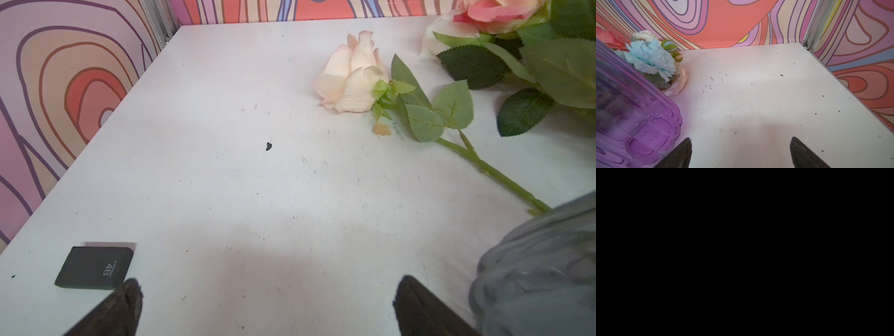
In the eye-in-hand camera, how far vertically is the cream rose located at (353, 78) from the gripper's approach line? Report lengths in inches.
Up 1.7 inches.
In the eye-in-hand camera, how far vertically is the grey vase located at (550, 281) from the gripper's approach line? Report lengths in inches.
Up 0.3 inches.
What advance is still needed to bring the fingertips level with the cream rose located at (353, 78)? Report lengths in inches.
Approx. 5.7 inches.
How far must I translate sideways so my jaws align with the grey vase located at (550, 281)? Report lengths in inches.
Right 4.0 inches.
How much left-right adjustment before the fingers are lined up with the cream rose located at (353, 78)? Report lengths in inches.
Right 2.9 inches.
